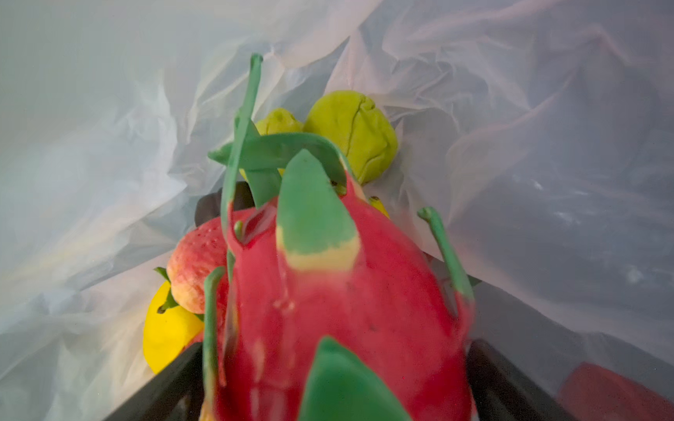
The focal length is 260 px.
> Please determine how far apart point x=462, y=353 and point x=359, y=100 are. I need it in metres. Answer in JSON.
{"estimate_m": 0.145}
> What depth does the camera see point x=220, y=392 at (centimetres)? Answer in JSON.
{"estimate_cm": 7.2}
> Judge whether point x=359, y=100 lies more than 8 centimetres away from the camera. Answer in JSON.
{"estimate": true}
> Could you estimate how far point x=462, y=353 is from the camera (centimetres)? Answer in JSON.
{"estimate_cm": 8.6}
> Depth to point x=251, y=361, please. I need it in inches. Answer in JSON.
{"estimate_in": 2.7}
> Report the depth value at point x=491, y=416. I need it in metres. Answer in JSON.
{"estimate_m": 0.087}
